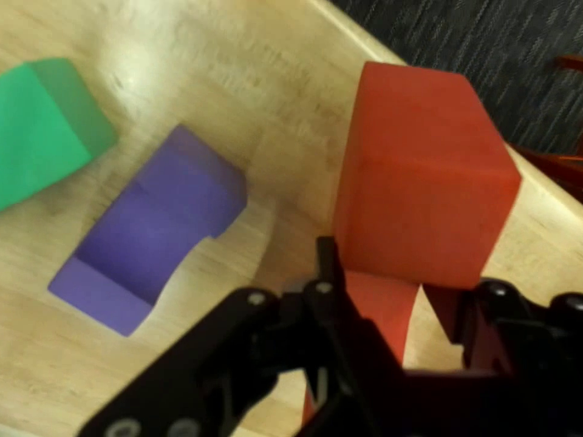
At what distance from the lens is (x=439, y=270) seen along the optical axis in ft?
0.41

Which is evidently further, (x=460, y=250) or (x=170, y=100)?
(x=170, y=100)

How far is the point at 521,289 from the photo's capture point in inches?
9.66

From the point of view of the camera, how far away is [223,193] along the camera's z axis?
0.539 ft

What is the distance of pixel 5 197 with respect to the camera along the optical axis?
0.521ft

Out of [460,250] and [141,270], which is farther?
[141,270]

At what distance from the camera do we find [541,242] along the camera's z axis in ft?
0.77

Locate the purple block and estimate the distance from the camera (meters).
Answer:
(152, 224), 0.170 meters

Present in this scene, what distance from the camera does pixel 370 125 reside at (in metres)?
0.12

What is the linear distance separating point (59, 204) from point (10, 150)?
0.160 feet

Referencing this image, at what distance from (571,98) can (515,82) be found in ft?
0.63

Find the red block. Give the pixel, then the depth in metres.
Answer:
(426, 194), 0.109 metres

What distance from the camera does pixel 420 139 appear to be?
4.50 inches

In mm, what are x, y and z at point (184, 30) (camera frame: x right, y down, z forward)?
(-42, -75, 178)

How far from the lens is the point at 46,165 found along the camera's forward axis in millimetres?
156

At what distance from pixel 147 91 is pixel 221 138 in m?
0.04

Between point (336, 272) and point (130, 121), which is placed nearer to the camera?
point (336, 272)

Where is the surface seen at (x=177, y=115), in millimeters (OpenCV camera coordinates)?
(-48, -44, 189)

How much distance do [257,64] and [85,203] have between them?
96 mm
